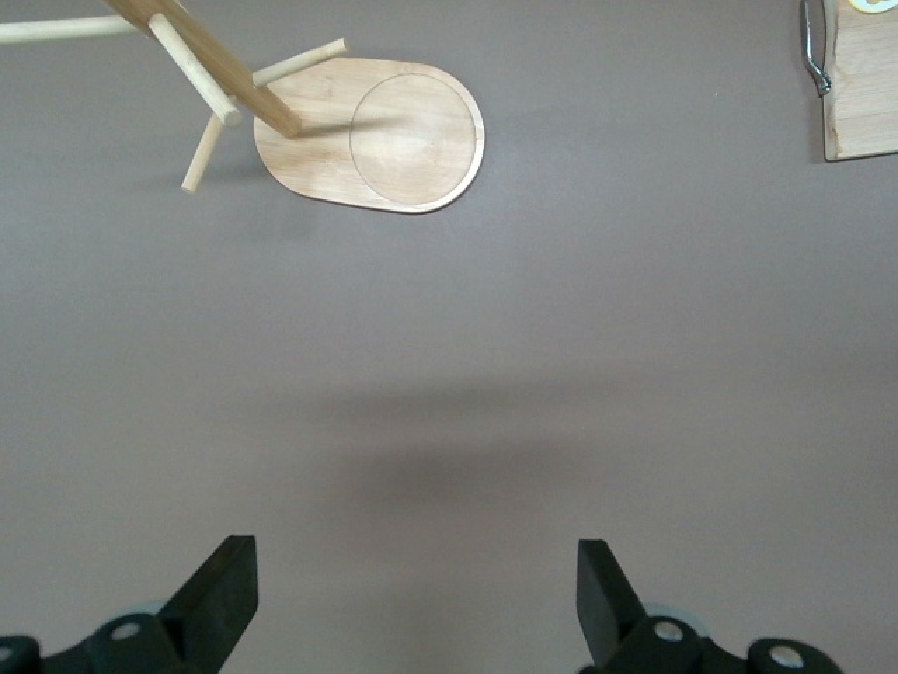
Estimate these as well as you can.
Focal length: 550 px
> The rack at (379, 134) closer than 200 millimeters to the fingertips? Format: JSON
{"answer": false}
